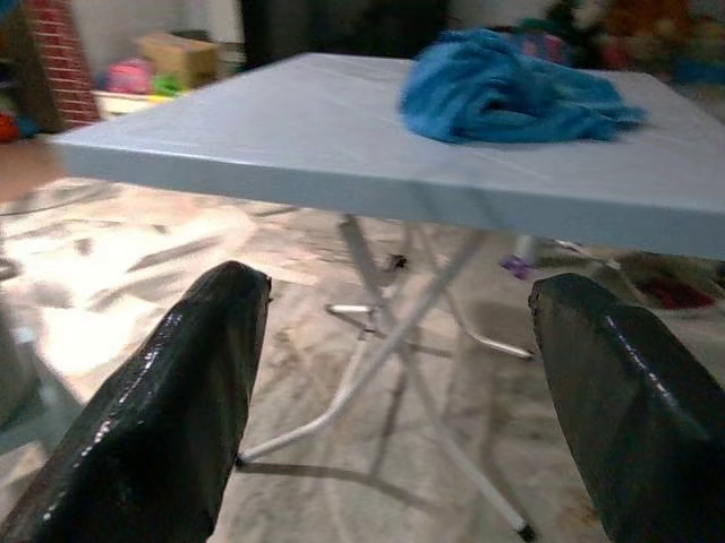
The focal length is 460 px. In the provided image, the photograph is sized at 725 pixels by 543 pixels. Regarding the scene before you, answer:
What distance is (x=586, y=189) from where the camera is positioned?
1.255 ft

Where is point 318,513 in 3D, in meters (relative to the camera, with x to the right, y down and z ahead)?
(-0.082, 0.467, 0.864)

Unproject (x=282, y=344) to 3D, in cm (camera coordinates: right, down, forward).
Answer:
(-21.8, 21.5, 125.8)

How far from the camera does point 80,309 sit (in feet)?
4.500

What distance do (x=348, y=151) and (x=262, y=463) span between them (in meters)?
0.738

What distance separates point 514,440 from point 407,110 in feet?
2.555

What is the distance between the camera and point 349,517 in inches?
33.77

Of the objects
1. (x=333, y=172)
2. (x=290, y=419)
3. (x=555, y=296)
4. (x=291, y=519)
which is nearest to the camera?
(x=555, y=296)

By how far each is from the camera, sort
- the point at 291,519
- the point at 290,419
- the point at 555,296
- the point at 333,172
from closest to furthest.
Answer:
1. the point at 555,296
2. the point at 333,172
3. the point at 291,519
4. the point at 290,419

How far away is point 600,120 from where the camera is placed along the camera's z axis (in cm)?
49.4

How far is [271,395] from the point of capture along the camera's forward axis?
43.59 inches

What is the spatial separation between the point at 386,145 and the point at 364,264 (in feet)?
0.922

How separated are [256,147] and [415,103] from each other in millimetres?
191

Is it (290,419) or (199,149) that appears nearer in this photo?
(199,149)

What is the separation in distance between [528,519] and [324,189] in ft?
2.528

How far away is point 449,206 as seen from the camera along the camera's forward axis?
0.406 metres

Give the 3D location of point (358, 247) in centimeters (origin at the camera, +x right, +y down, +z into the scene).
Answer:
(-0.6, -3.0, 72.6)

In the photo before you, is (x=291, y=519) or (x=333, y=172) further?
(x=291, y=519)

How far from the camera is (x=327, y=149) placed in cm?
47.3

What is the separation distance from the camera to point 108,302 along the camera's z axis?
1.402 metres

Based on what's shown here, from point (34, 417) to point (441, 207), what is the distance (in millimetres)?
716

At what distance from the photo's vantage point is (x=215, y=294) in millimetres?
78

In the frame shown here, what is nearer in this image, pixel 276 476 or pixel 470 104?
pixel 470 104
